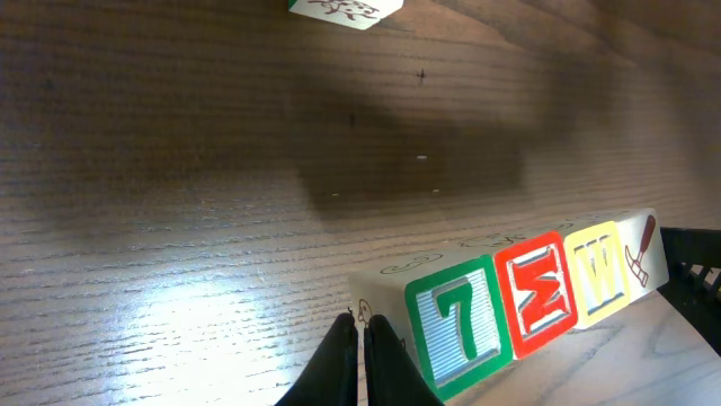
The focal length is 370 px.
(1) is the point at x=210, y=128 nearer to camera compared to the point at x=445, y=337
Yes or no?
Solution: no
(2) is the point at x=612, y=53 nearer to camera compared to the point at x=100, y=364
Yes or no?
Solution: no
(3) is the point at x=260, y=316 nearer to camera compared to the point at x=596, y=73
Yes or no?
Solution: yes
